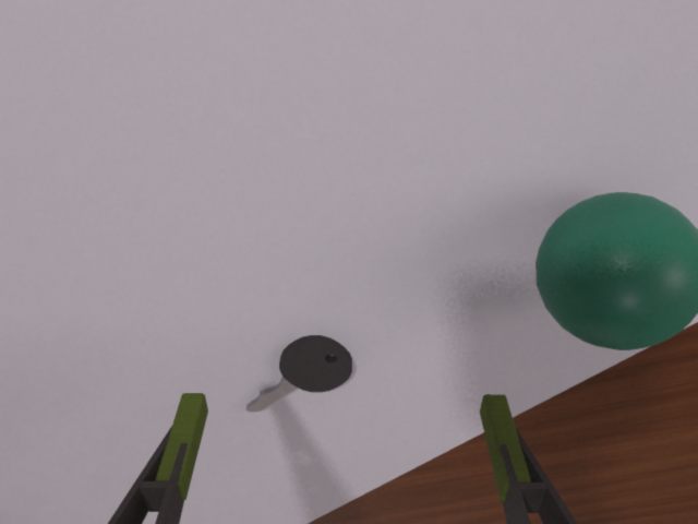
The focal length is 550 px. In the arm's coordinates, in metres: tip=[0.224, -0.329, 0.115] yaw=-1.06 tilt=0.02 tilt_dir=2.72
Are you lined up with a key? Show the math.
Key: at (308, 369)
Going straight down, the gripper lands at: (346, 315)
Offset right in the image ≈ -0.012 m
Offset up in the image ≈ -0.022 m
Image right, in the arm's axes = (cos(yaw), sin(yaw)) = (cos(-1.06), sin(-1.06)) = (0.489, -0.872)
Image up, in the arm's axes = (-sin(yaw), cos(yaw)) = (0.872, 0.489)
Move = offset right * image right + offset up * image up = -0.012 * (0.489, -0.872) + (-0.022) * (0.872, 0.489) = (-0.025, 0.000) m
Goal = tip + move = (0.224, -0.329) + (-0.025, 0.000) = (0.199, -0.329) m
Length of the move = sqrt((-0.025)^2 + 0.000^2) = 0.025 m
Lined up (within 0.02 m)? 0.025 >= 0.02, so no
